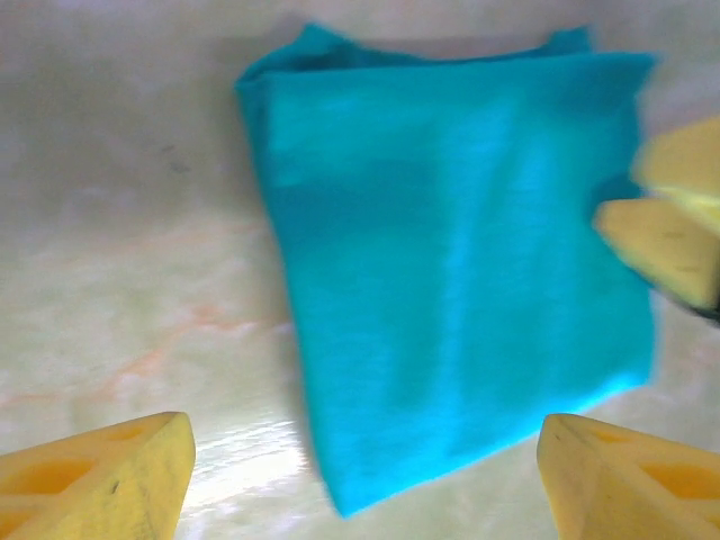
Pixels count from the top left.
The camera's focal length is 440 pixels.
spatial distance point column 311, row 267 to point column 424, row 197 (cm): 5.4
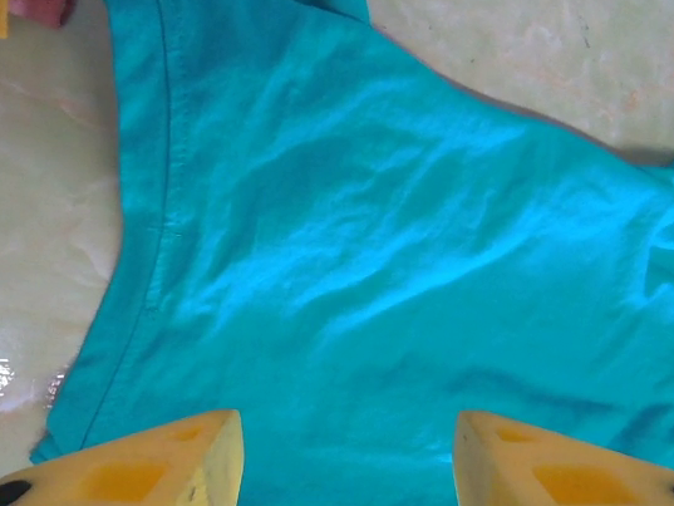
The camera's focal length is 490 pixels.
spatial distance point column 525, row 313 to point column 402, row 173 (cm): 11.9
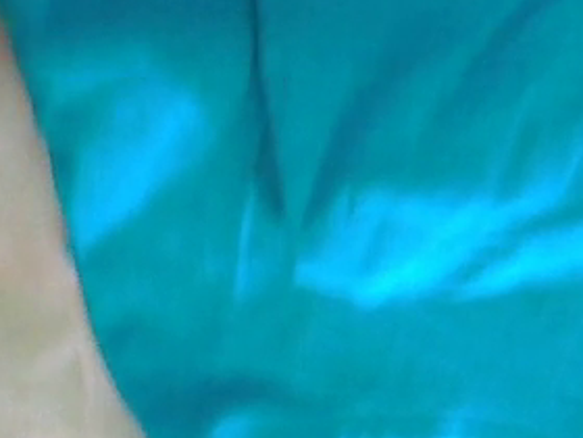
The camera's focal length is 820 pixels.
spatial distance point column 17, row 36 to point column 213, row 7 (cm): 4.2
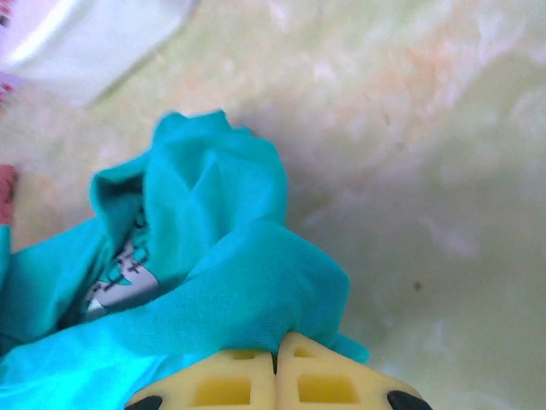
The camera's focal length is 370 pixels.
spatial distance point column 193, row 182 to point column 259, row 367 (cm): 9.9
